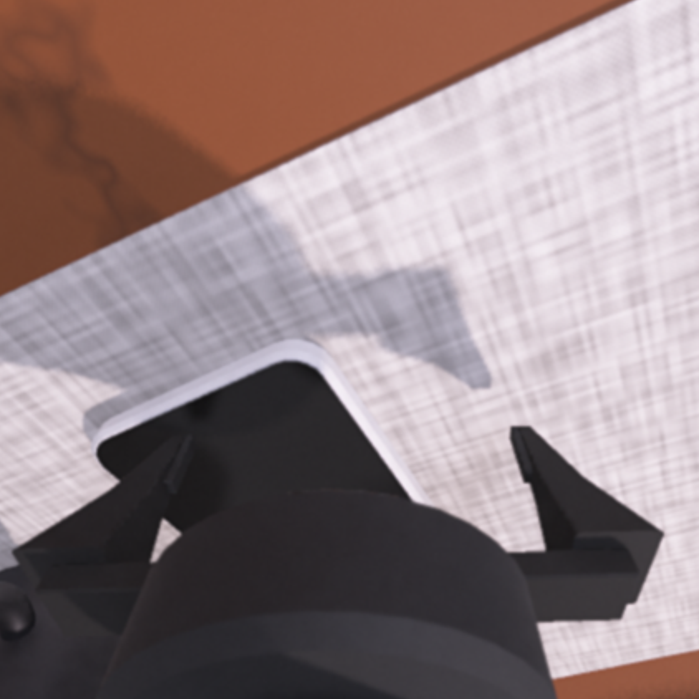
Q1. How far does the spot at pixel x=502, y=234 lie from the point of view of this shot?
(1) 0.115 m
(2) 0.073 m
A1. 1

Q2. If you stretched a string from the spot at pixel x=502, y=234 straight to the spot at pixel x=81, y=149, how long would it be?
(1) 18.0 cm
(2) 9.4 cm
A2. 2

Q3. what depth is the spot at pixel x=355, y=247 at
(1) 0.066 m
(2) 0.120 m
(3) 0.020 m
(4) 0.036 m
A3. 2

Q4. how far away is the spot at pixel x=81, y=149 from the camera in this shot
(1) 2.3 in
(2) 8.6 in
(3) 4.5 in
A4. 3

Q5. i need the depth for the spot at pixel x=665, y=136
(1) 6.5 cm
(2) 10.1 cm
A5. 2

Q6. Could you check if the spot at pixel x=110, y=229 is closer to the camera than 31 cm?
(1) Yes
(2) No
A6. 1

